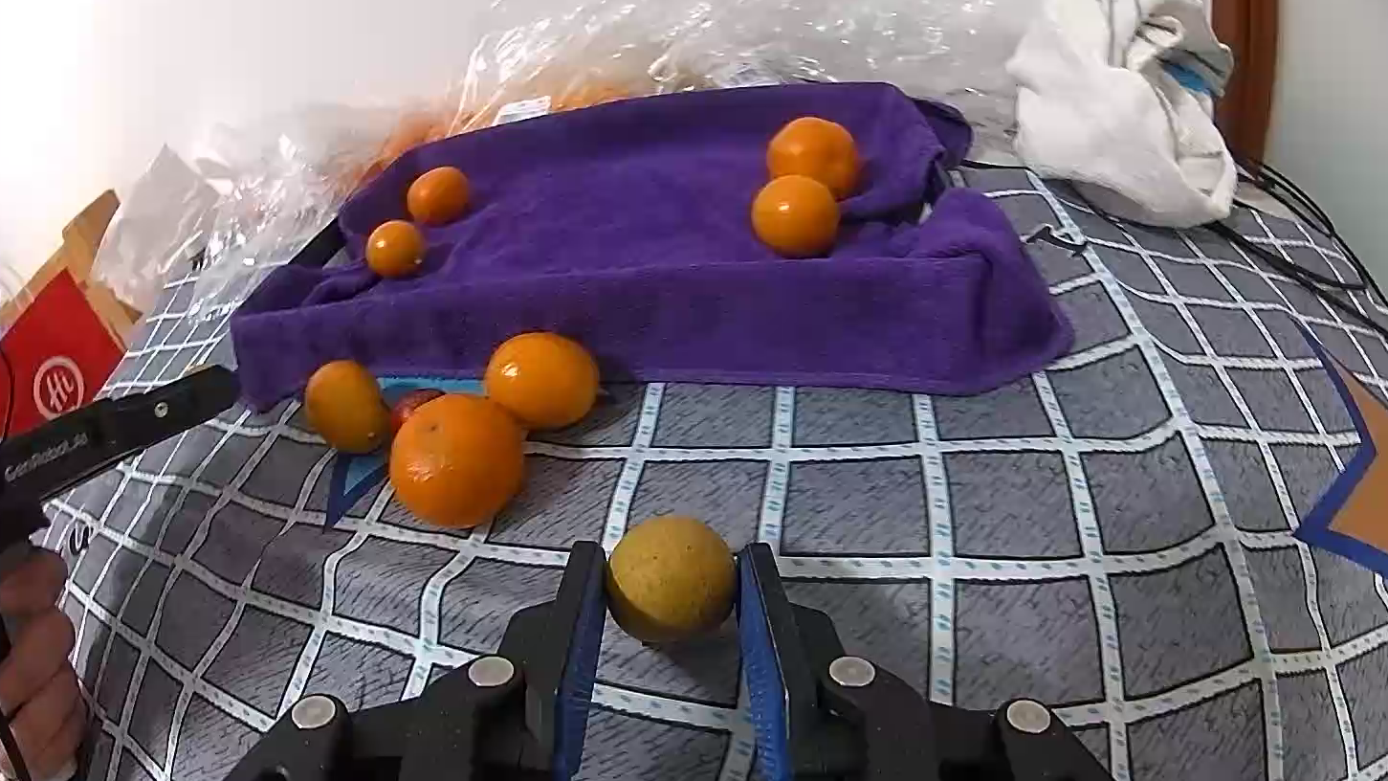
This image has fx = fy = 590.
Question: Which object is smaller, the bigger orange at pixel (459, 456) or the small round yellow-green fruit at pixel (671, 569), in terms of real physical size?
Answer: the small round yellow-green fruit

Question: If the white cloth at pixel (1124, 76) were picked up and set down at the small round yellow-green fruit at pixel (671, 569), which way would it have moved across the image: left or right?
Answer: left

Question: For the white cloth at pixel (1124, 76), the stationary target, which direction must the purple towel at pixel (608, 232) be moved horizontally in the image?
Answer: right

